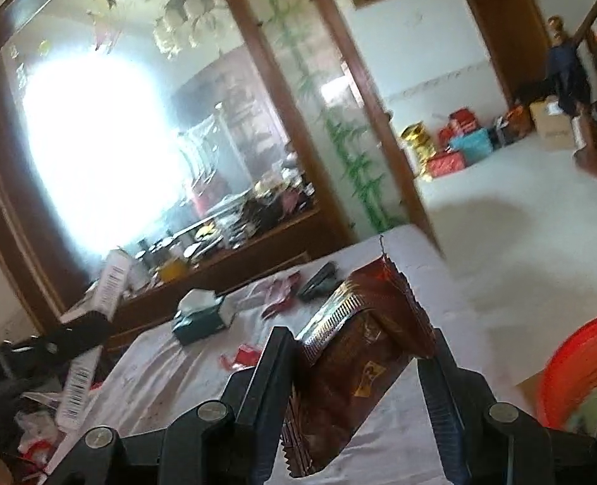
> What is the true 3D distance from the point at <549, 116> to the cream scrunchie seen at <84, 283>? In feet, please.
I'd need a view that shows the cream scrunchie, and this one doesn't.
